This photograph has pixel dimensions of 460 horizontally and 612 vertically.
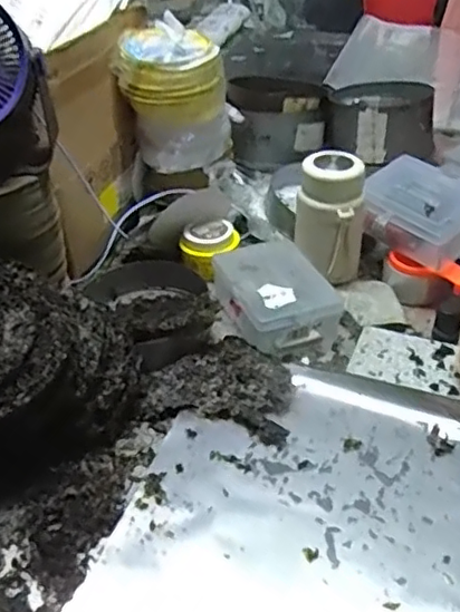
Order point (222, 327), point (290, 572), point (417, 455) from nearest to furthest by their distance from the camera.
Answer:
point (290, 572)
point (417, 455)
point (222, 327)

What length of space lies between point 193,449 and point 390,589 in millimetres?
267

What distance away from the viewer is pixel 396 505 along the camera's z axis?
0.715 metres

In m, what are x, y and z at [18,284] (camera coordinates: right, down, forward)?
(-0.241, -0.024, 0.776)

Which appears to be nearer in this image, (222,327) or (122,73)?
(222,327)

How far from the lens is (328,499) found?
724 millimetres

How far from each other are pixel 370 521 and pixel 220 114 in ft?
2.248

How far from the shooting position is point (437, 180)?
1008mm

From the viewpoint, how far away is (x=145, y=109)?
3.494 feet

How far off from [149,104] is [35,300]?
0.436 meters

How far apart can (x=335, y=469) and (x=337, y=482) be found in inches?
0.68

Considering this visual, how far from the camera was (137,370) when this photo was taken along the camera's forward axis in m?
0.833

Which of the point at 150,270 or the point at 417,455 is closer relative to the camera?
the point at 417,455

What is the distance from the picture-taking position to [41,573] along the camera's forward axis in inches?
26.40

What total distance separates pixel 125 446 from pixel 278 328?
0.791ft

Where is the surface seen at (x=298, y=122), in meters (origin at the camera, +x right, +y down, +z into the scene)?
(0.125, -0.333, 1.211)

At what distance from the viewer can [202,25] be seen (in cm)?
218.2

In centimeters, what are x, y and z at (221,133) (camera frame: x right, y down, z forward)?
(-1.3, -28.7, 111.7)

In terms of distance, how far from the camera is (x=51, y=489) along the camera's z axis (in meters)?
0.751

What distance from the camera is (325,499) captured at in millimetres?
724

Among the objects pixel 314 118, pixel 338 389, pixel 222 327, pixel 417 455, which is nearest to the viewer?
pixel 417 455

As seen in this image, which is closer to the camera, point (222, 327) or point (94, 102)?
point (222, 327)

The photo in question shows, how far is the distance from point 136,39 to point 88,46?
9.4 centimetres
